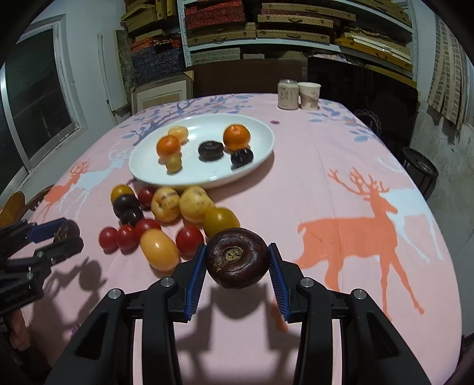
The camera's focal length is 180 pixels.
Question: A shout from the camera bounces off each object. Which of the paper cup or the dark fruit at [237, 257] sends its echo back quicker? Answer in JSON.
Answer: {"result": "the dark fruit"}

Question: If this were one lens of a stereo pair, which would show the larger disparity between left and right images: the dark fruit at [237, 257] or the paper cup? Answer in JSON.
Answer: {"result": "the dark fruit"}

